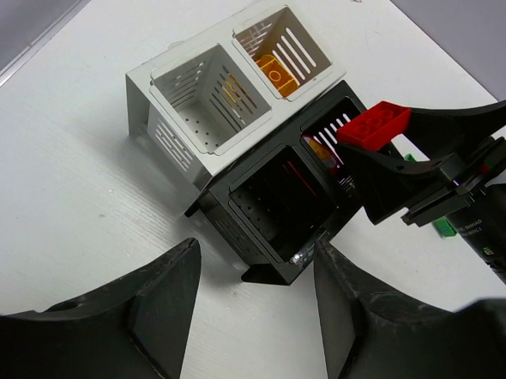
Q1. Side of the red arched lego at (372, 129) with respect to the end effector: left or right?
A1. Right.

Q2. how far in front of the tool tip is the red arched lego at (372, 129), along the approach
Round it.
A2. Approximately 0.16 metres.

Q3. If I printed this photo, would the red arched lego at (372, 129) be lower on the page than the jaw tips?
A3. No.

